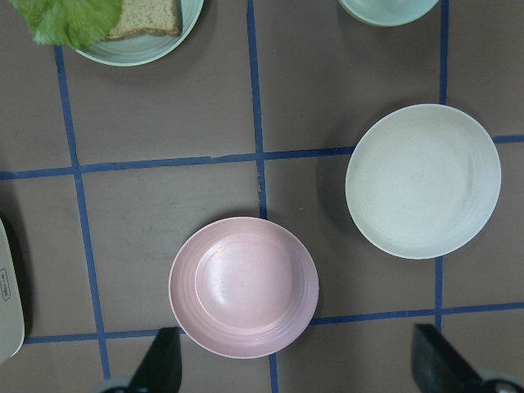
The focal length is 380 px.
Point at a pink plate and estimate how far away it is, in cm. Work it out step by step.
Pixel: (244, 280)
Endpoints: (169, 287), (318, 287)
Size in pixels = 318 - 169 = 149 px
Actual size ~ 20.6 cm
Distance from the camera = focal length * actual size / size in pixels = 380 * 20.6 / 149 = 52.5 cm
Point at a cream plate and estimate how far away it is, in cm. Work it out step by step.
Pixel: (422, 178)
Endpoints: (367, 237), (479, 124)
Size in pixels = sqrt((479 - 367)**2 + (237 - 124)**2) = 159 px
Actual size ~ 20.0 cm
Distance from the camera = focal length * actual size / size in pixels = 380 * 20.0 / 159 = 47.8 cm
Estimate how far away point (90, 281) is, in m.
0.529
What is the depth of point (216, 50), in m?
0.480
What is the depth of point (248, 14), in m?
0.474
